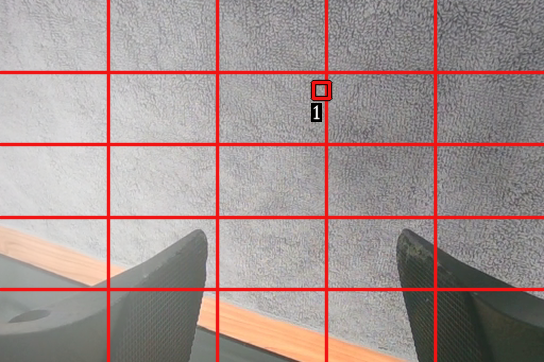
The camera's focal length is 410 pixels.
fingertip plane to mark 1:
58 millimetres
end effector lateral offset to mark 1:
right by 7 millimetres
